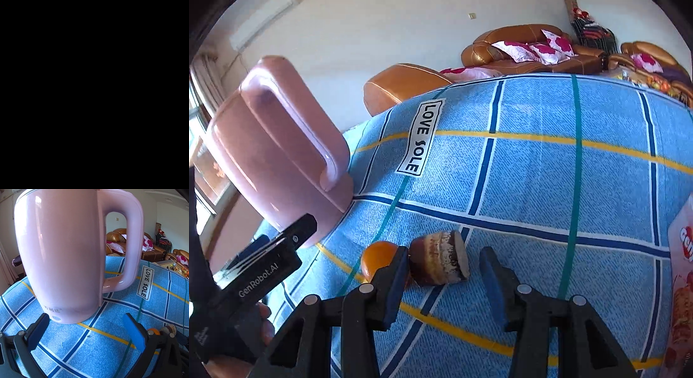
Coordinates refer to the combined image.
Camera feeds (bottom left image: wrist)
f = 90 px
<question>What depth does the camera see point 74,349 at?</question>
<answer>4.3 inches.</answer>
<question>How far are point 102,225 and the pink kettle at 65,254 from each other?</question>
<answer>2.2 inches.</answer>
<question>Distance of the pink kettle at 65,254 from the lens?</question>
<answer>3.3 inches.</answer>
<question>nearer the camera? point 102,225 or point 56,317</question>
<answer>Point 102,225.</answer>
<question>Point 92,295 to point 32,240, how far?</question>
<answer>4.6 inches.</answer>
<question>How far off is point 32,240 from whoever took this picture?</question>
<answer>2.6 inches.</answer>
<question>For this image, determine the depth of point 144,240.</question>
<answer>87.6 inches.</answer>
<question>Is point 129,231 or point 92,295 the nearer one?</question>
<answer>Point 129,231.</answer>
